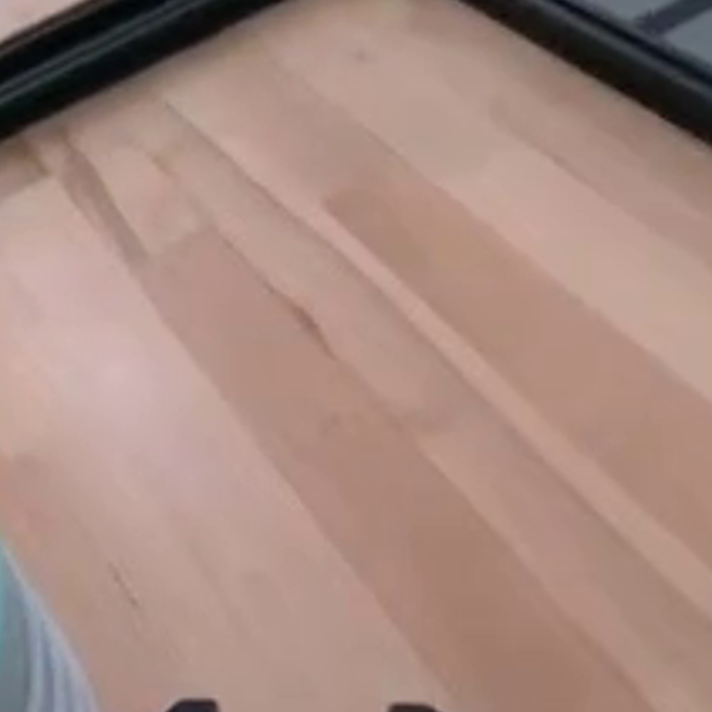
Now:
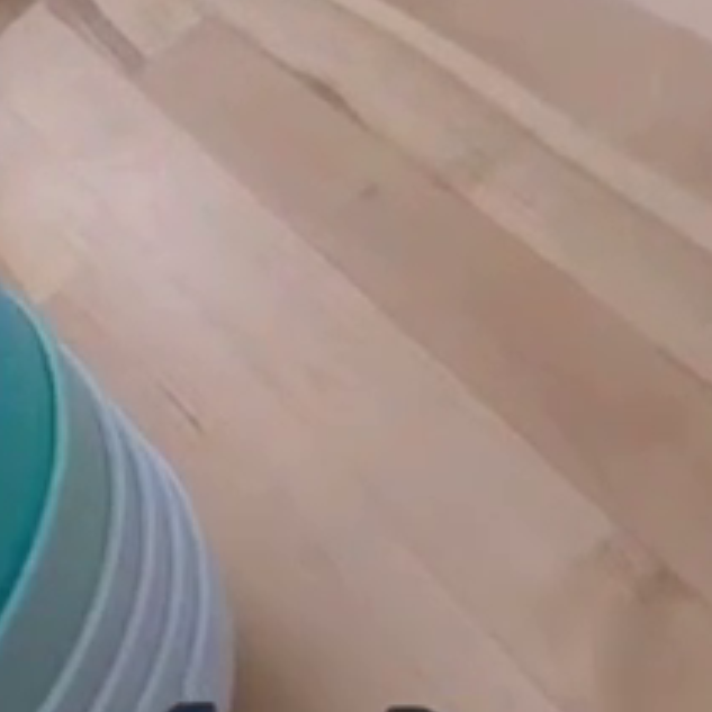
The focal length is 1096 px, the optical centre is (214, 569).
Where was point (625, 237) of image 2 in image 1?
[554, 512]
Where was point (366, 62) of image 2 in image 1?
[345, 302]
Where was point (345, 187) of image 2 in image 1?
[310, 411]
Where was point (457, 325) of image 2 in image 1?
[393, 562]
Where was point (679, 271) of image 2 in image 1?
[598, 553]
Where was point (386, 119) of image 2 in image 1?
[356, 358]
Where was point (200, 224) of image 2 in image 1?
[170, 416]
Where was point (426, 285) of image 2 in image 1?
[370, 518]
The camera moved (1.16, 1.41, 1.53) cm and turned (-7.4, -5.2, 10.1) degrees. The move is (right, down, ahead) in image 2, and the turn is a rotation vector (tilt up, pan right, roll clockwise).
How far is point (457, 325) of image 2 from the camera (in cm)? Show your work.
Same point in image 1: (393, 562)
Lens distortion: small
Corrected for the turn = (393, 562) rotated by (7.4, 5.2, -10.1) degrees = (482, 377)
Disparity in y = 377 - 325 = 52 px
Pixels from centre = 377 - 569 = -192 px
Depth = (focal length * move down - pixels from centre * move ahead) / disparity = (1096 * 1.41 - (-192) * 1.53) / 52 = (1545.36 - (-293.76)) / 52 = 1839.12 / 52 = 35.4 cm
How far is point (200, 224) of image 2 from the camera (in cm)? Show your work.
Same point in image 1: (170, 416)
Lens distortion: small
Corrected for the turn = (170, 416) rotated by (7.4, 5.2, -10.1) degrees = (230, 271)
Disparity in y = 271 - 224 = 47 px
Pixels from centre = 271 - 569 = -298 px
Depth = (focal length * move down - pixels from centre * move ahead) / disparity = (1096 * 1.41 - (-298) * 1.53) / 47 = (1545.36 - (-455.94)) / 47 = 2001.3 / 47 = 42.6 cm
